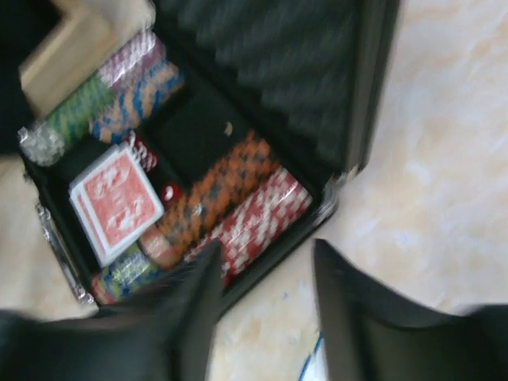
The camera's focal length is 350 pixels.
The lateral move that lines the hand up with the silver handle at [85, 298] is sixteen centimetres left.
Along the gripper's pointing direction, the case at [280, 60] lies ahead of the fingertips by fourteen centimetres.
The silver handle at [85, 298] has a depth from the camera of thirty centimetres.
